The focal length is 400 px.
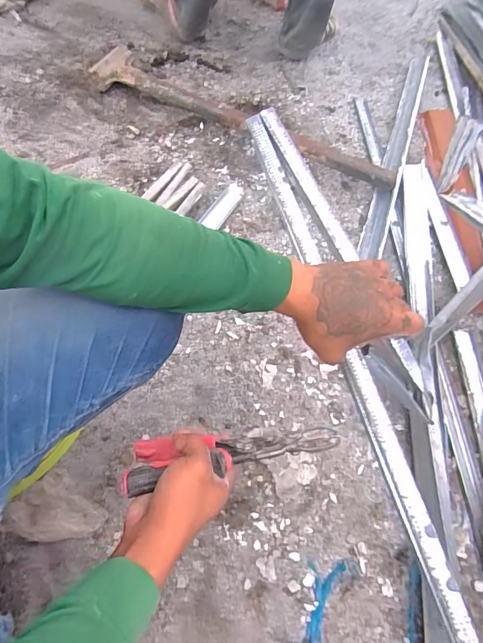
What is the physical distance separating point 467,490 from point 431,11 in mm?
1592

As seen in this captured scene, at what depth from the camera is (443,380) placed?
0.885m

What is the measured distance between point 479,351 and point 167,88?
0.977 metres

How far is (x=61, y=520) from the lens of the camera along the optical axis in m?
0.628

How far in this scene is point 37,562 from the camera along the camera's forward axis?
609 mm

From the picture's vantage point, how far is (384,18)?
134.9 centimetres

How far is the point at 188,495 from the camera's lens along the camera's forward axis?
380mm

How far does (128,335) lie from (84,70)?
971 millimetres

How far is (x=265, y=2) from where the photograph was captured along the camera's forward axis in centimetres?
126.6

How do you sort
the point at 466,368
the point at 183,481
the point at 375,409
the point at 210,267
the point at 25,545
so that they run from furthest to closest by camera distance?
the point at 466,368, the point at 25,545, the point at 375,409, the point at 183,481, the point at 210,267

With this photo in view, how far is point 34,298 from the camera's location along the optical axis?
345mm

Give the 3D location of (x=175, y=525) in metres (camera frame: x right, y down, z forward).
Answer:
(-0.061, 0.170, 0.369)

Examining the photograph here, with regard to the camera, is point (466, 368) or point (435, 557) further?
point (466, 368)

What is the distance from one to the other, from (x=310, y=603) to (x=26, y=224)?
0.684 metres

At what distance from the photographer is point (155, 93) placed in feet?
3.296

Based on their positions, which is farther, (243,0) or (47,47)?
(243,0)

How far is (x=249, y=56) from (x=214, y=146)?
0.459 metres

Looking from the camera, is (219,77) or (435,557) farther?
(219,77)

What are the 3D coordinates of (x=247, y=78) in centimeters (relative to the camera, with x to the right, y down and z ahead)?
(1.5, -78.0, 116.1)

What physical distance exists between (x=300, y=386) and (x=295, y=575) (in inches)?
11.53

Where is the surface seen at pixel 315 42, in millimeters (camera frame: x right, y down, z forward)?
(221, -855, 1115)

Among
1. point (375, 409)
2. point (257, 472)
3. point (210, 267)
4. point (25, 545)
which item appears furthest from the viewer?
point (257, 472)

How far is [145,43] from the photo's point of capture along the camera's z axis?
43.34 inches
